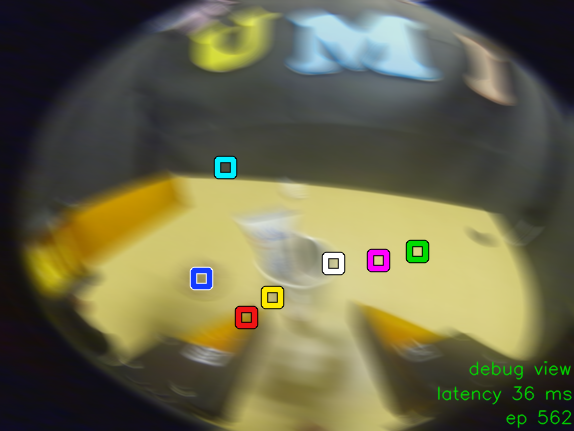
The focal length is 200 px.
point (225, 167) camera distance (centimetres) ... 67.8
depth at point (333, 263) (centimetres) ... 30.6
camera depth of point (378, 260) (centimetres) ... 29.7
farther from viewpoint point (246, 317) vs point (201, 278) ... point (201, 278)
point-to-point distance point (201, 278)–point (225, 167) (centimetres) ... 50.9
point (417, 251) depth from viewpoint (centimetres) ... 29.5
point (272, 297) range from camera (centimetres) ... 26.3
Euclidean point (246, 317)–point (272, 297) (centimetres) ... 15.1
